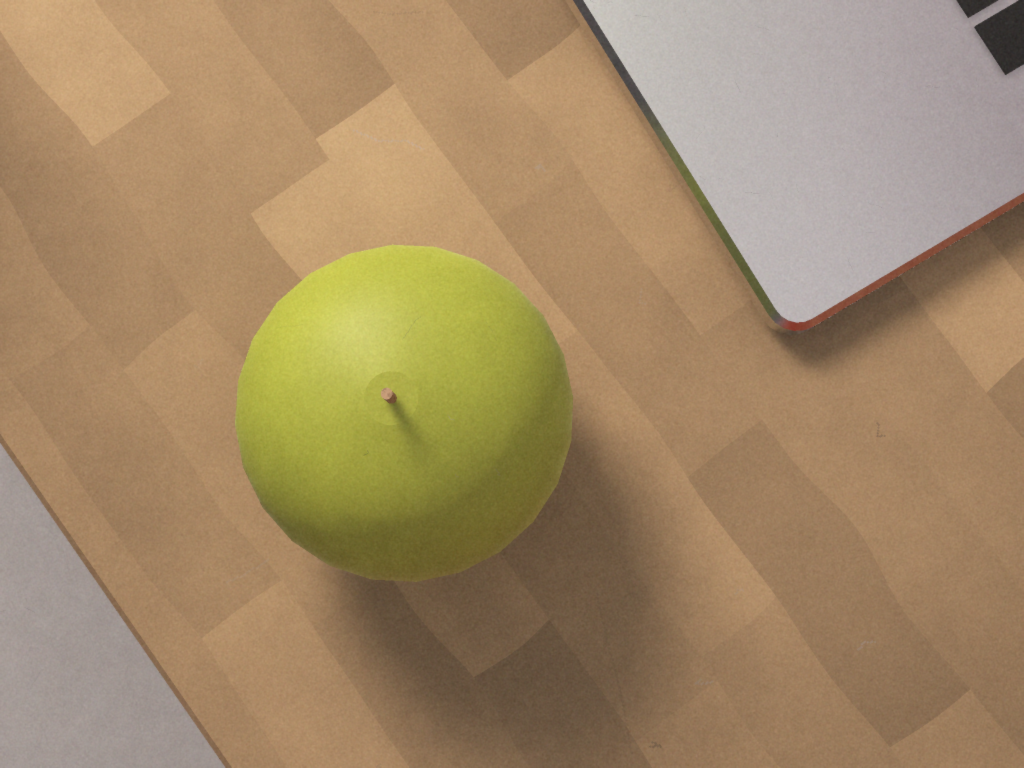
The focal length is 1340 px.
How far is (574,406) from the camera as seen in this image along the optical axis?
0.373 metres

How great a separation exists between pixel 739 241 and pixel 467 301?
0.095m

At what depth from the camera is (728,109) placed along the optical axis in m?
0.369

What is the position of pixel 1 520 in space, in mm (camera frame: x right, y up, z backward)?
(-498, -133, -1309)

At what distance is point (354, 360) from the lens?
29.8 cm

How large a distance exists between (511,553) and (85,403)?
0.126m

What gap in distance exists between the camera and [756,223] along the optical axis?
1.201 ft

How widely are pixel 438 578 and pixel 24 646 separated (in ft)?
3.448

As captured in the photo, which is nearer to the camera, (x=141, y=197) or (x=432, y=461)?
(x=432, y=461)

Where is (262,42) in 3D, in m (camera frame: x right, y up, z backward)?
(-0.072, 0.098, -0.385)

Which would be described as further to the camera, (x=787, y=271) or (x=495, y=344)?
(x=787, y=271)

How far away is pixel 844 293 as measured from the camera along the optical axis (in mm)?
364

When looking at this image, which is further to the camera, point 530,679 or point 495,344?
point 530,679

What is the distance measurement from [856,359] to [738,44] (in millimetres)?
93

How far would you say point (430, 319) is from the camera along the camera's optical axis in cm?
30.2

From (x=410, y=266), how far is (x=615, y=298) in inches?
3.26

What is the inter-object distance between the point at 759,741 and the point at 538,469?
0.362 ft

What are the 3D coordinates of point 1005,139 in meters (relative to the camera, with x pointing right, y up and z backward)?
(0.135, 0.067, -0.368)

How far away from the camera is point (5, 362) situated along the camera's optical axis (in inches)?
14.77

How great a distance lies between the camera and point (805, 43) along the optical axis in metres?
0.371

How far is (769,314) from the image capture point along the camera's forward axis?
0.365 m
